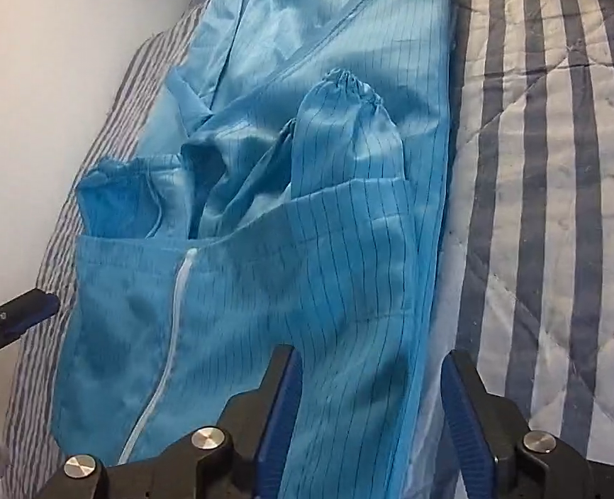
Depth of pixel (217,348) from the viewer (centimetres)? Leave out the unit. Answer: 20.4
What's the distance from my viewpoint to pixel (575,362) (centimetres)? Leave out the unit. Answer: 12.1
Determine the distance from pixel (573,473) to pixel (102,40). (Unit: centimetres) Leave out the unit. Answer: 75.1
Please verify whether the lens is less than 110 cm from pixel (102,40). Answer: yes
